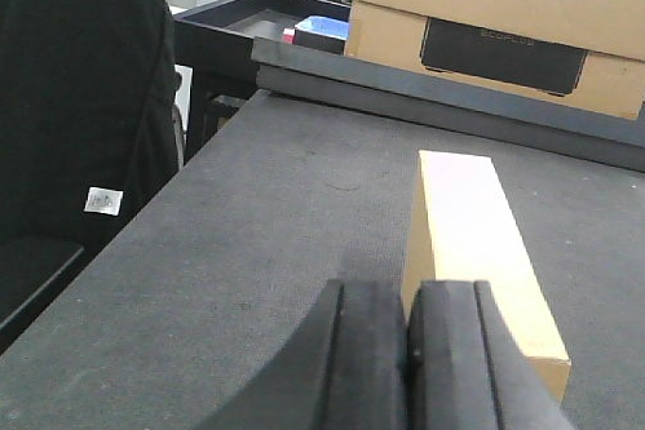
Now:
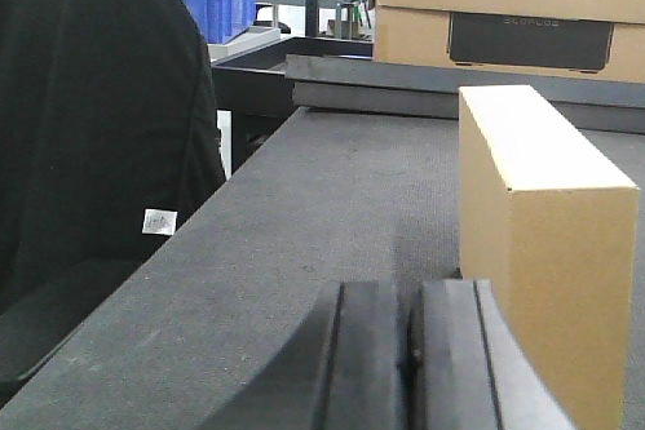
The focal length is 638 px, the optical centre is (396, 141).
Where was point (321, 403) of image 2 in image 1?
on the gripper
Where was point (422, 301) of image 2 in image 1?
on the gripper
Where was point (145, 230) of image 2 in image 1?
[87, 208]
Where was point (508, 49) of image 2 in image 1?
[480, 60]
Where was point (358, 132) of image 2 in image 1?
[319, 130]
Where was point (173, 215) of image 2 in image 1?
[119, 194]
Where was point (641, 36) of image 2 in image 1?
[612, 65]
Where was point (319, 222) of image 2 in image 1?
[265, 247]
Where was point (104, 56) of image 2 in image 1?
[61, 21]
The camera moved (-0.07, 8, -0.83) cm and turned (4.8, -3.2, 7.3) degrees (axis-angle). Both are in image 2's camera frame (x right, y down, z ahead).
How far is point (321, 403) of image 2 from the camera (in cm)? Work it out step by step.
Same point in image 1: it moves with the camera, so can't triangulate
Estimated depth ≈ 7.8 cm
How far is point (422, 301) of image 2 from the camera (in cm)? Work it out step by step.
Same point in image 1: it moves with the camera, so can't triangulate
Estimated depth ≈ 9.9 cm
